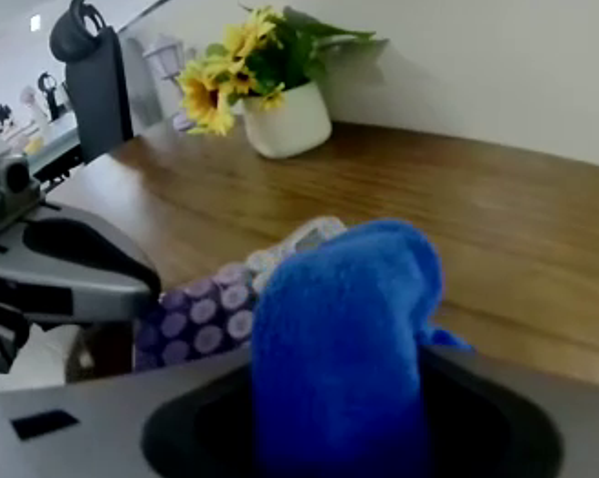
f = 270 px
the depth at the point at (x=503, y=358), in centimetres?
12.0 centimetres
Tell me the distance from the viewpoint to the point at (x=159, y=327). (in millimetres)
160 millimetres
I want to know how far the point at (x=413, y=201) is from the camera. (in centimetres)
22.4 centimetres
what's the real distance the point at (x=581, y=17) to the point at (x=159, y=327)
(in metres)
0.411 metres
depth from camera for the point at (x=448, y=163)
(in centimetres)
24.9 centimetres
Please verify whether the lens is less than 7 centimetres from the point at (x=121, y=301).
No
